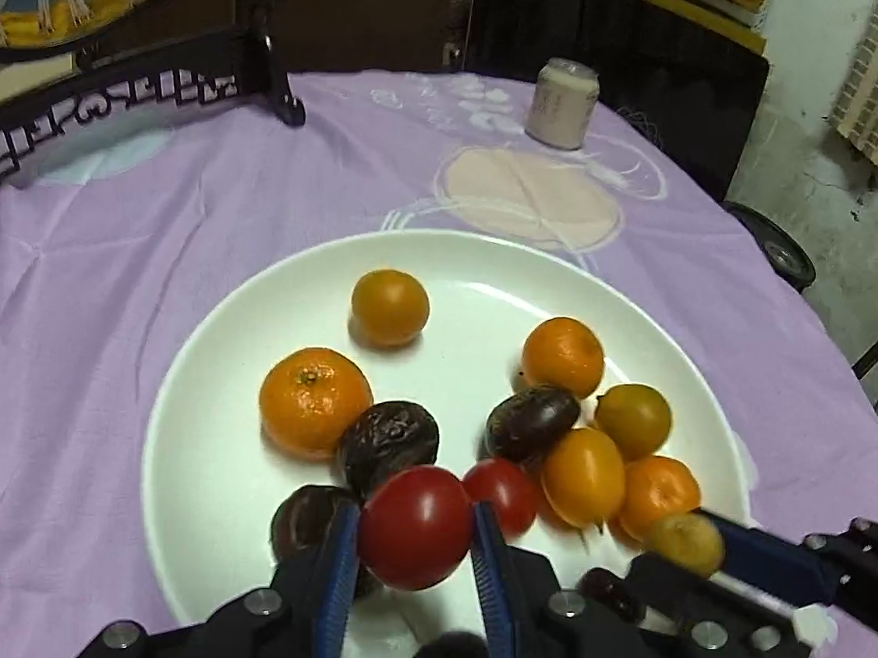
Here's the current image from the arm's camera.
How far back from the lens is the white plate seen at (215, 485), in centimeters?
roughly 17.3 centimeters
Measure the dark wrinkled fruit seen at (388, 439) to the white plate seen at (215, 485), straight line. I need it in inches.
roughly 2.8 inches
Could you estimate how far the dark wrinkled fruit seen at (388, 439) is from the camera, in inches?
roughly 6.5 inches
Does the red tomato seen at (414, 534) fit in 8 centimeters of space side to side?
yes
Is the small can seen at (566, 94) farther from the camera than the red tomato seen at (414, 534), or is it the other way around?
the small can
